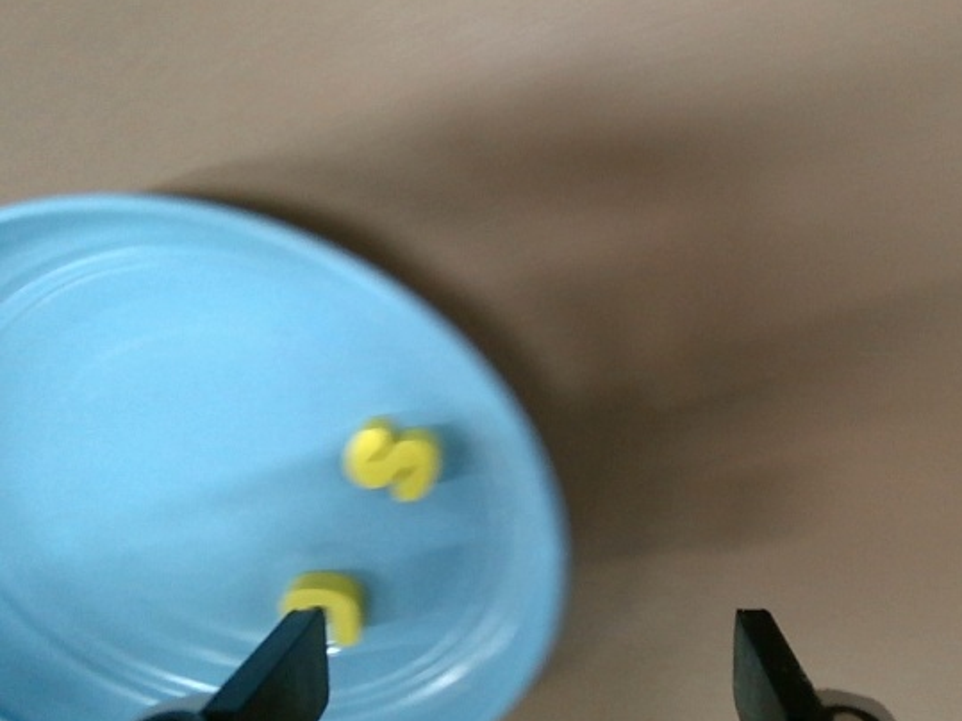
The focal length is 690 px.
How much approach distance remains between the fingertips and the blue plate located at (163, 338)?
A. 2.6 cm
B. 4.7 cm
A.
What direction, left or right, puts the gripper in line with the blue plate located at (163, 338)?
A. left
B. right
A.
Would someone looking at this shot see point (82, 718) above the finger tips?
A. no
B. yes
A.
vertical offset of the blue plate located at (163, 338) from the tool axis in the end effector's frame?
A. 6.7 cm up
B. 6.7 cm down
A.
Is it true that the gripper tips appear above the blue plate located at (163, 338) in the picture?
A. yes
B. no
B.
